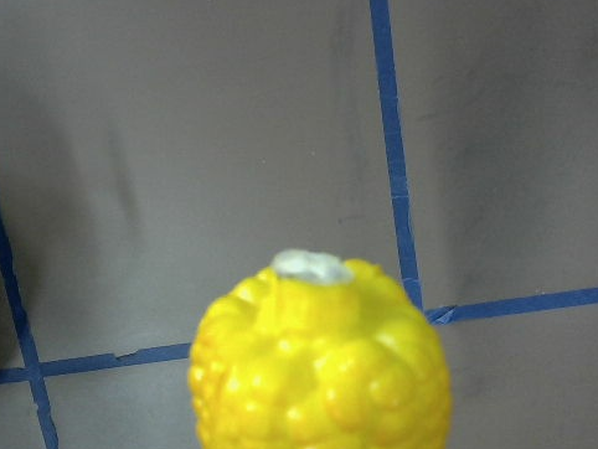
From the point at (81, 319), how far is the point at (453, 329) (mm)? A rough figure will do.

231 mm

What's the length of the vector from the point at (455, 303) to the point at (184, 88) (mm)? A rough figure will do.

205 mm

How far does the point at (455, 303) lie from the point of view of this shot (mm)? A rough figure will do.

350 mm

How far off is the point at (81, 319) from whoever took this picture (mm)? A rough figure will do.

353 mm

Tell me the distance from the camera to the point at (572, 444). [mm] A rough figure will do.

367 mm

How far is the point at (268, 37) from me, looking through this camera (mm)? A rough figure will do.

322 mm

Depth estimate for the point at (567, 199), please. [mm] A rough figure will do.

338 mm

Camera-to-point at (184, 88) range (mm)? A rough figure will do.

327 mm

